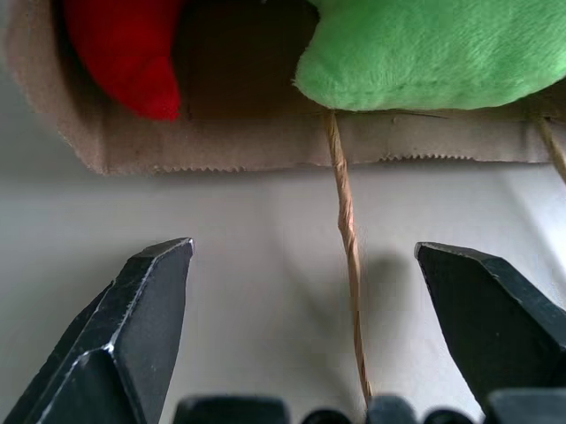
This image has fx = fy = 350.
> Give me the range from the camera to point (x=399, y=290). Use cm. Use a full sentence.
Relative to the camera, point (x=399, y=290) sits at a depth of 11.1cm.
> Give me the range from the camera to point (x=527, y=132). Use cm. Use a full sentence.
Relative to the camera, point (x=527, y=132) sits at a depth of 13.3cm.
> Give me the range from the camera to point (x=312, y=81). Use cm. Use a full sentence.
Relative to the camera, point (x=312, y=81) sits at a depth of 8.9cm.
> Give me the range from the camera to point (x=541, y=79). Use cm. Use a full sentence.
Relative to the camera, point (x=541, y=79) sits at a depth of 8.9cm.
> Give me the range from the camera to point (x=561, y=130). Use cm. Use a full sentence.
Relative to the camera, point (x=561, y=130) sits at a depth of 12.8cm.
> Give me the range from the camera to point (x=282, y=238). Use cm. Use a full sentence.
Relative to the camera, point (x=282, y=238) sits at a depth of 11.6cm.
